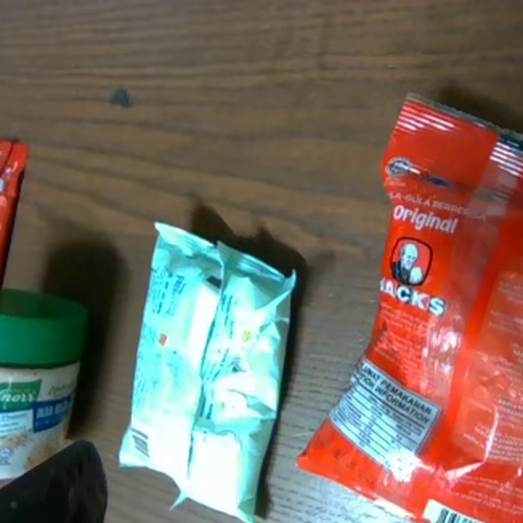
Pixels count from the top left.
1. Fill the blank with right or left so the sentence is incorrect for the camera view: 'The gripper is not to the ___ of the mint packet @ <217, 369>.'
right
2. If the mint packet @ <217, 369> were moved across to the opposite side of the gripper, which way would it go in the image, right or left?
right
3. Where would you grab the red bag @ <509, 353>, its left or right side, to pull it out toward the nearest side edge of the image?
right
